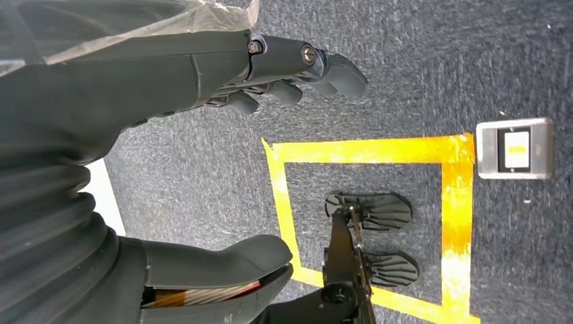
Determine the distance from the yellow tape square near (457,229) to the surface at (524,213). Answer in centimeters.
13.8 centimeters
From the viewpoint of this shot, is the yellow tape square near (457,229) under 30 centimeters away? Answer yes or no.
No
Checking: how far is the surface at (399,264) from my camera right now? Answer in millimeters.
797 millimeters
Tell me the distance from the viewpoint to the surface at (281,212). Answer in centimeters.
102.1 centimeters
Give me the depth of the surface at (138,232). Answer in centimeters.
174.4 centimeters
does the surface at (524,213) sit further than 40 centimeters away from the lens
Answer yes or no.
Yes
